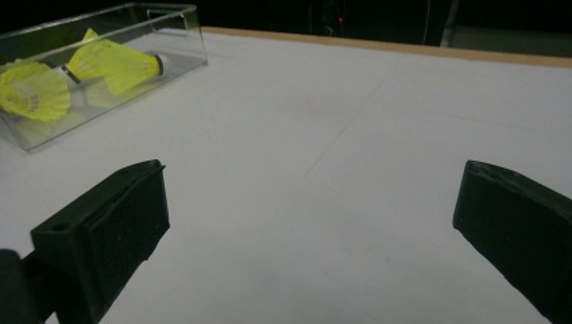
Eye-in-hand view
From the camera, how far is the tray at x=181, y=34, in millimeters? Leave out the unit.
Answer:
380
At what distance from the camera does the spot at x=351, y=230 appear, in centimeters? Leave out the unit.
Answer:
17.8
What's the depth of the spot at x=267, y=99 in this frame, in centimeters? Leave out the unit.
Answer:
32.4
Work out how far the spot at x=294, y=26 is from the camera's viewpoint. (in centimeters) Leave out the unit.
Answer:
159.0
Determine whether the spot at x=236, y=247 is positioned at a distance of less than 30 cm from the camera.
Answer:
Yes
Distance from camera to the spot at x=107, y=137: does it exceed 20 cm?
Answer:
Yes
